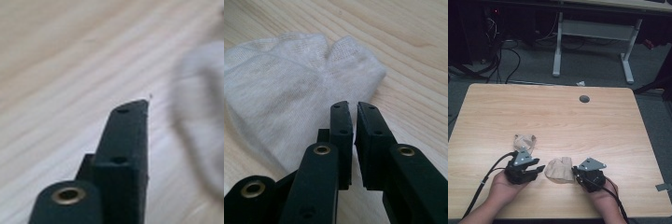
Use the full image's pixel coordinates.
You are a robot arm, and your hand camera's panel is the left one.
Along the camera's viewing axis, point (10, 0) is 21cm out.
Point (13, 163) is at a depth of 16cm.
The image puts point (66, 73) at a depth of 18cm.
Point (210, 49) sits 18cm from the camera.
